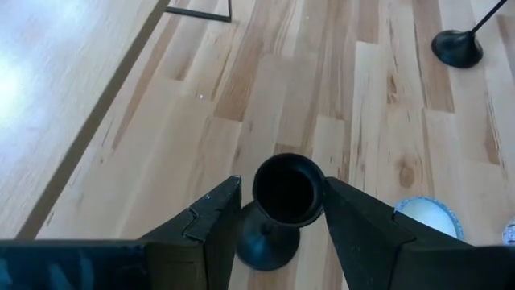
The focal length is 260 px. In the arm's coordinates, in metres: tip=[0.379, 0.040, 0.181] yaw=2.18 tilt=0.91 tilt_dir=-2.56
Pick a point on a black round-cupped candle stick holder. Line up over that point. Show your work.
Black round-cupped candle stick holder: pixel (285, 208)
Where the gripper would land: (280, 201)
Offset right in the picture ~ 0.002 m
Offset up in the picture ~ -0.003 m
Picture right, in the arm's axes = (cos(yaw), sin(yaw)) = (cos(2.18), sin(2.18)) = (-0.572, 0.820)
Picture up, in the arm's axes = (-sin(yaw), cos(yaw)) = (-0.820, -0.572)
Move = offset right * picture right + offset up * picture up = 0.002 * (-0.572, 0.820) + (-0.003) * (-0.820, -0.572) = (0.001, 0.003) m
New position = tip + move = (0.379, 0.040) + (0.001, 0.003) = (0.380, 0.043) m
Length of the move = sqrt(0.001**2 + 0.003**2) = 0.003 m
Lined up to begin with (within 0.02 m)? 0.003 < 0.02, so yes
